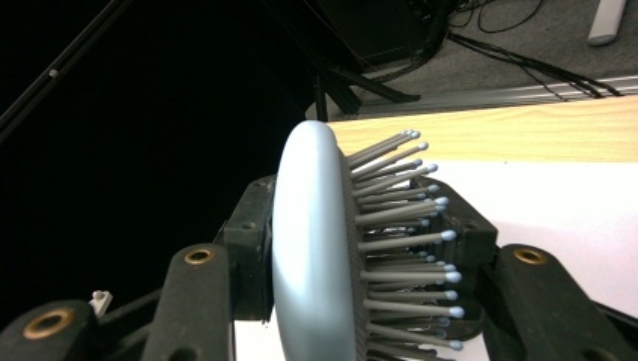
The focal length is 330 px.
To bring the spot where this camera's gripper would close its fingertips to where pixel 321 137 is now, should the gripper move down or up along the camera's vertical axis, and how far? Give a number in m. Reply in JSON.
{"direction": "up", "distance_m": 0.018}

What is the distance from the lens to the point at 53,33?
899mm

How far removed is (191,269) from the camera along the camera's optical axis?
2.53 inches

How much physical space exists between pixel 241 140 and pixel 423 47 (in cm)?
97.0

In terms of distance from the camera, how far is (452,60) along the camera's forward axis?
4.935ft

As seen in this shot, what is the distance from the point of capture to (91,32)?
94.7 centimetres

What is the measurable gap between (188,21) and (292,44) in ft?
1.46

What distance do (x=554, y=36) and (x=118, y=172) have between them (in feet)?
5.34

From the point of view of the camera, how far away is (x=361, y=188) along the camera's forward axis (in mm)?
94

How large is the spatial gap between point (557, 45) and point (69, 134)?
65.47 inches

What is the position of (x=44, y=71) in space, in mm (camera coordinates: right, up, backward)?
(-751, 298, -891)

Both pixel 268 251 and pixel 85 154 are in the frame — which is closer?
pixel 268 251

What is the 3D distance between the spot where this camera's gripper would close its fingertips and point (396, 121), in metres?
0.47

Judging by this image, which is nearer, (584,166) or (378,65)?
(584,166)

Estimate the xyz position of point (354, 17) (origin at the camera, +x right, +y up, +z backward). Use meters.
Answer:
(0.169, 0.761, -1.524)

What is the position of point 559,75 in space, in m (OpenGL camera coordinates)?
(0.823, 0.356, -1.110)

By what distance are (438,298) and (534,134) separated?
15.25 inches

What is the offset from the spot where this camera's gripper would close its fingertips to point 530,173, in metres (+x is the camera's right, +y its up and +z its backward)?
(0.212, 0.013, -0.226)

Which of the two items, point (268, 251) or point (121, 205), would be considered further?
point (121, 205)

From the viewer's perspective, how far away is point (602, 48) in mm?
1081

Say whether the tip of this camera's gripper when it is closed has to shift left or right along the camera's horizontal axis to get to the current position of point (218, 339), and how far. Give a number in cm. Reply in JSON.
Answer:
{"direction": "left", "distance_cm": 2.4}

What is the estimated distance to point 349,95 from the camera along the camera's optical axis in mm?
1677

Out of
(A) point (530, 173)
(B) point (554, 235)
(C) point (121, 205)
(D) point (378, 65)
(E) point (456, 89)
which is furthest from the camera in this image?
(D) point (378, 65)

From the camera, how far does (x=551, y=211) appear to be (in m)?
0.31

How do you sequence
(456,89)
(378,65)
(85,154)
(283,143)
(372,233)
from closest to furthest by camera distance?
(372,233) → (85,154) → (456,89) → (283,143) → (378,65)

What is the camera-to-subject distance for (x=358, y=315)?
0.234 ft

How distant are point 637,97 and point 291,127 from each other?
1.38 metres
